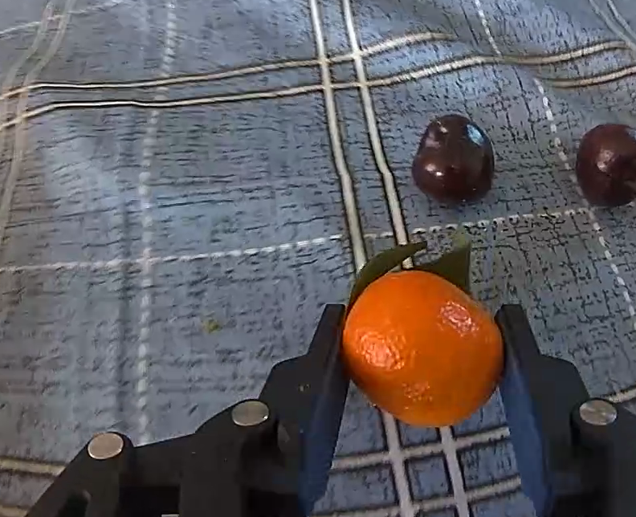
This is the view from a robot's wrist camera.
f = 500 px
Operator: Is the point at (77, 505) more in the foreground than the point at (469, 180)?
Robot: Yes.
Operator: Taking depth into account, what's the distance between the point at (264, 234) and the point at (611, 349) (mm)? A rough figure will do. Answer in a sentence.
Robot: The point at (611, 349) lies at a distance from the point at (264, 234) of about 117 millimeters.
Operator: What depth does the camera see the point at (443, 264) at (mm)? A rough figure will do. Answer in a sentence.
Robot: The image puts the point at (443, 264) at a depth of 124 millimeters.
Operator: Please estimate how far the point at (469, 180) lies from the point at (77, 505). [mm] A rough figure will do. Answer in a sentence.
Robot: Going straight from the point at (469, 180) to the point at (77, 505) covers 137 millimeters.
